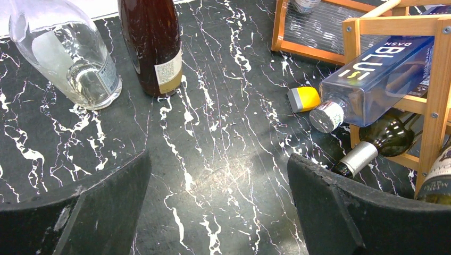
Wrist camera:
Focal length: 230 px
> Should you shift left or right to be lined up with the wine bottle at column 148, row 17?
Left.
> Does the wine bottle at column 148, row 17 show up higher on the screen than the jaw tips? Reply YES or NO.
YES.
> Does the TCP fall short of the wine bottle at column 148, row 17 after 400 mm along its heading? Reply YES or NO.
NO.
